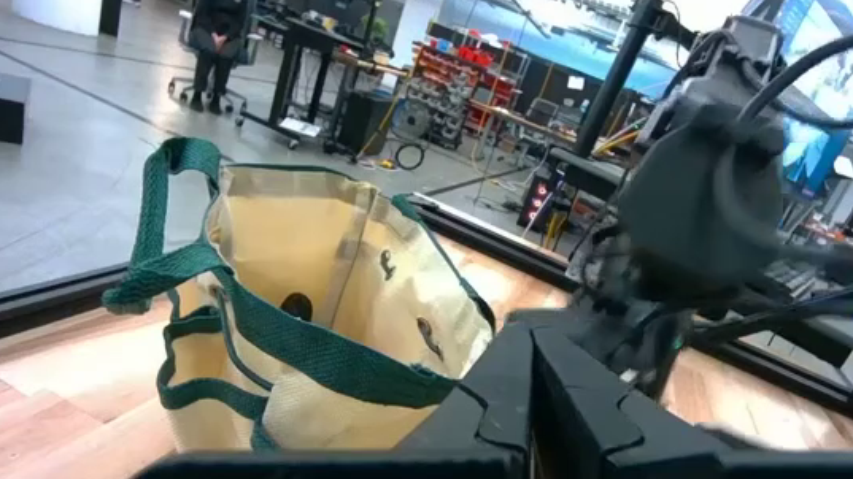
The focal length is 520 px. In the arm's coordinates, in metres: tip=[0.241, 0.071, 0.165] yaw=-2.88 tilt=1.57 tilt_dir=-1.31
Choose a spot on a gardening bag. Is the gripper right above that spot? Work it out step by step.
Gardening bag: at (313, 338)
Going straight down, the gripper lands: below the picture
Gap right in the picture ≈ -0.053 m
Gap up in the picture ≈ 0.057 m
Picture right, in the arm's axes = (cos(yaw), sin(yaw)) = (cos(-2.88), sin(-2.88)) = (-0.966, -0.259)
Picture up, in the arm's axes = (-sin(yaw), cos(yaw)) = (0.259, -0.966)
Move = gap right × picture right + gap up × picture up = -0.053 × (-0.966, -0.259) + 0.057 × (0.259, -0.966) = (0.066, -0.041) m
New position = tip + move = (0.241, 0.071) + (0.066, -0.041) = (0.307, 0.030) m
Distance to move = √(0.066² + (-0.041)²) = 0.078 m
Lined up (within 0.02 m)? 0.078 ≥ 0.02, so no
